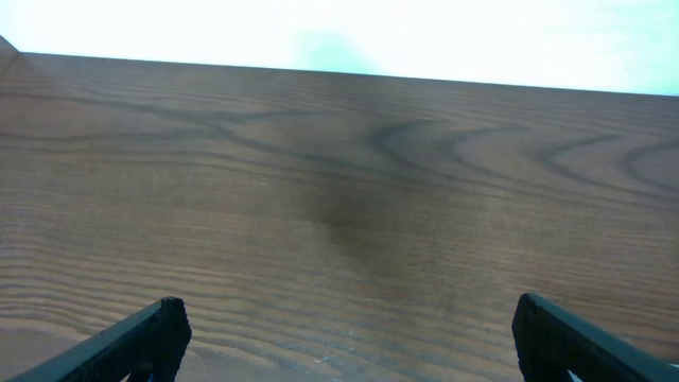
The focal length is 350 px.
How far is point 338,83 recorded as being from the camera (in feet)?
1.485

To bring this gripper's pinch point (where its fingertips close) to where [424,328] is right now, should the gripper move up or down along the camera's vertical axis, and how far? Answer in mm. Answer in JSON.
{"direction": "down", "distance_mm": 96}

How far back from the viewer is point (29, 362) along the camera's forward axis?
0.326m

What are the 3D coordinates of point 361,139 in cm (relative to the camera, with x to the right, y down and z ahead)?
(2.3, -6.3, 41.6)

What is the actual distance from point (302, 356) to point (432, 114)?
310mm

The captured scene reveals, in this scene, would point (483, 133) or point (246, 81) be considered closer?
point (483, 133)

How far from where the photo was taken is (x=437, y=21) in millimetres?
369

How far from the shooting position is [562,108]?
42.4 cm

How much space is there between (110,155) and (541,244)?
0.506 m

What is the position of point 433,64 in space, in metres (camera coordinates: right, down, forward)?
(0.113, -0.158, 0.425)

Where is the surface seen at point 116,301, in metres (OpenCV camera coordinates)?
(-0.230, 0.112, 0.347)

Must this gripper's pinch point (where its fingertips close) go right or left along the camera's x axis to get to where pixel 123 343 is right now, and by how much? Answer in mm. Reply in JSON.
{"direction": "left", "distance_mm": 44}

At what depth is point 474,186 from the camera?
38.5cm

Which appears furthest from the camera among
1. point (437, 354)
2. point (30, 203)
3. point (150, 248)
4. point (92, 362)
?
point (30, 203)

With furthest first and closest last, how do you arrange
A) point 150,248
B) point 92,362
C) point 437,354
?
point 150,248, point 437,354, point 92,362

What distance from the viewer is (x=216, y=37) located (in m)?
0.431

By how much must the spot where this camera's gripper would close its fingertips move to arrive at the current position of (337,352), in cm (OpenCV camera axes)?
(-0.3, 11.7, 22.5)

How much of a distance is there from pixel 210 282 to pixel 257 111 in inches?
8.46

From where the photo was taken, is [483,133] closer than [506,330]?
No

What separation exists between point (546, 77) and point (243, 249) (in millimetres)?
414

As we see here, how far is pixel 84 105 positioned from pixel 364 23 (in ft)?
1.253

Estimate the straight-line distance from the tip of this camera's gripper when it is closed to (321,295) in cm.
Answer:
25.8

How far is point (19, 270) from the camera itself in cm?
36.4

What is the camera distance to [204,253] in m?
0.365

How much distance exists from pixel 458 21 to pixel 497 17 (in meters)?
0.038

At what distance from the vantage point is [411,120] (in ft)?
1.392
